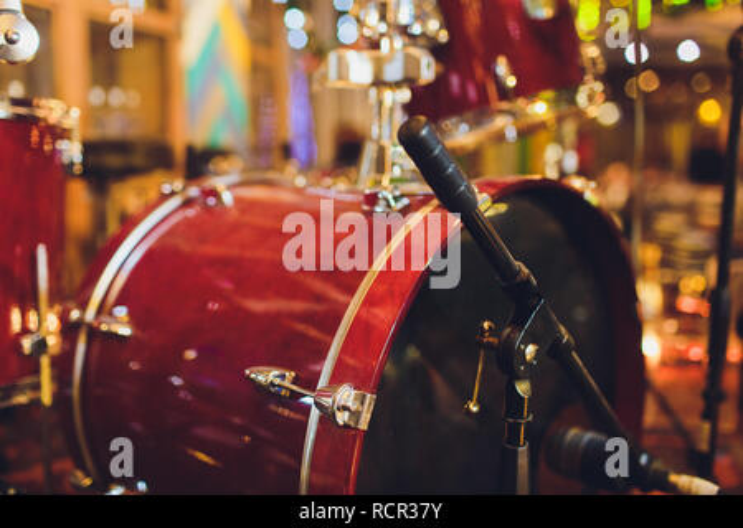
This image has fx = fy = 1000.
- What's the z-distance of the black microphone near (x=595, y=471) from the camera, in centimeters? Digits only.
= 102.2
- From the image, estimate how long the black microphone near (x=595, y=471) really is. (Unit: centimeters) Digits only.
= 18.4
